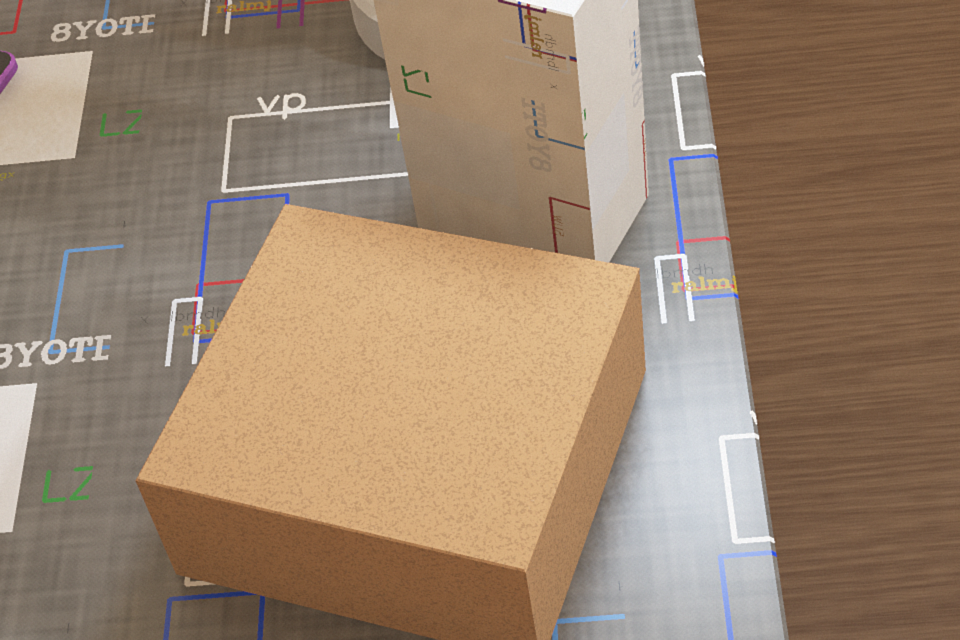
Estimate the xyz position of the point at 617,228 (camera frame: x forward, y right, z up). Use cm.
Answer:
(90.0, 6.7, 4.4)

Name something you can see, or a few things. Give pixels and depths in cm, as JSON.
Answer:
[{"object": "box", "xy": [402, 427], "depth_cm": 76.1}]

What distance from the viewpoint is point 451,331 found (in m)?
0.791

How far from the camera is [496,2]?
0.783 m

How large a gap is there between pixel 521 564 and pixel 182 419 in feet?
0.535

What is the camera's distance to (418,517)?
73.2 centimetres

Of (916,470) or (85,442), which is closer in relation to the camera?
(85,442)

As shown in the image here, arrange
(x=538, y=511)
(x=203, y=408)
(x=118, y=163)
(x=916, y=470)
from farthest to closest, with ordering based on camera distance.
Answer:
(x=916, y=470)
(x=118, y=163)
(x=203, y=408)
(x=538, y=511)

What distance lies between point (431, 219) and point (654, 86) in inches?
5.91

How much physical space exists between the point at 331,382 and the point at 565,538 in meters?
0.118

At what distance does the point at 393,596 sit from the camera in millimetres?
762

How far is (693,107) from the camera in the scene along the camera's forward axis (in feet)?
3.174

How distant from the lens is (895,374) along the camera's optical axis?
1746 millimetres

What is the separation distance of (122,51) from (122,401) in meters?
0.253

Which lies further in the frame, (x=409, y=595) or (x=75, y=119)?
(x=75, y=119)

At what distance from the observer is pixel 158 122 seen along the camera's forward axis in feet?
3.296

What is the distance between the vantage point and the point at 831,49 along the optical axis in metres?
2.040

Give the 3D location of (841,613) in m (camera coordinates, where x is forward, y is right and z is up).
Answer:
(1.590, 0.310, -0.252)
